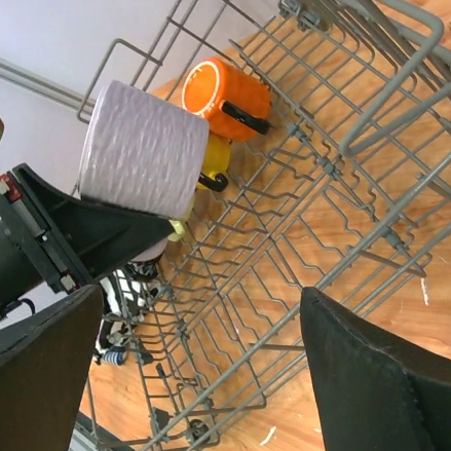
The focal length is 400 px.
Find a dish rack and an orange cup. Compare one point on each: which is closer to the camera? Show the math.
Dish rack: pixel (353, 205), depth ≈ 42.4 cm
Orange cup: pixel (220, 98), depth ≈ 47.9 cm
Comparison: 42.4 < 47.9
Answer: dish rack
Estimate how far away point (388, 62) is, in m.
0.428
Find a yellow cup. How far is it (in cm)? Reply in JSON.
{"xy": [214, 164], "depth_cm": 55.2}
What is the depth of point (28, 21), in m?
0.706
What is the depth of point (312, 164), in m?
0.480
